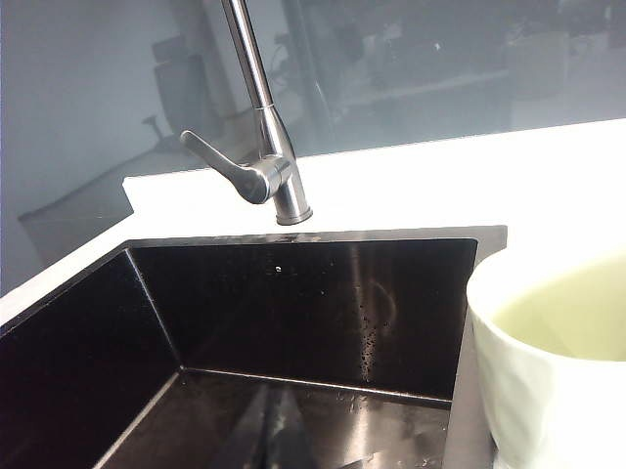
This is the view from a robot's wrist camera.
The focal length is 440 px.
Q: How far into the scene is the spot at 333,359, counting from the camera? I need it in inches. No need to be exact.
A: 21
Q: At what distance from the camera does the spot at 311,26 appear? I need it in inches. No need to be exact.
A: 20
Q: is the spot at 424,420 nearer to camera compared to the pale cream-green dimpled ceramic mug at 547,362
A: no
